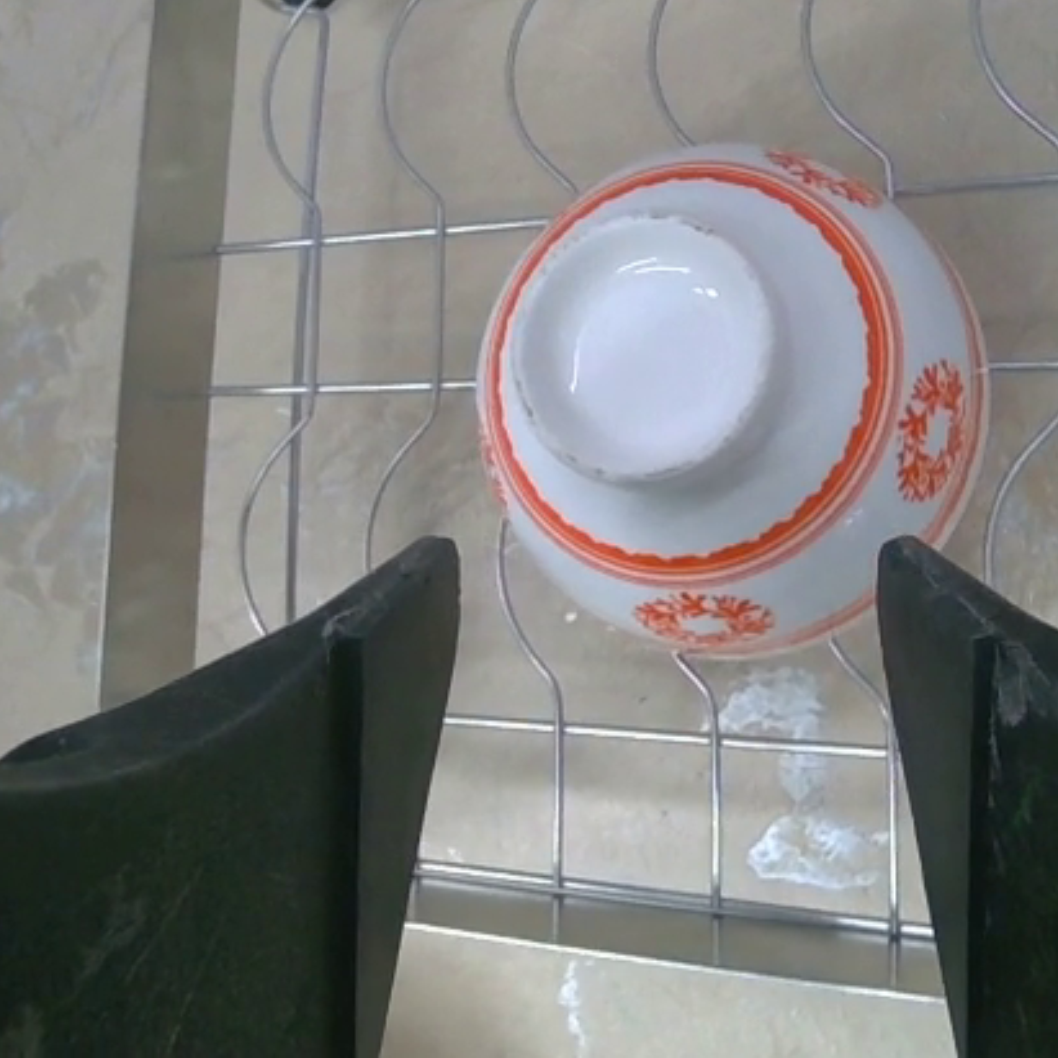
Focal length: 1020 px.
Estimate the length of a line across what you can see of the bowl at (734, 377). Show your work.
Physical size ≈ 9.9 cm
Opposite edges: (542, 567), (916, 229)
Size in pixels = √((916 − 542)² + (567 − 229)²) = 504 px
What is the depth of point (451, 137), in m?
0.32
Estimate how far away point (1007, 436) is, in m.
0.26
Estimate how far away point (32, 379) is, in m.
0.36
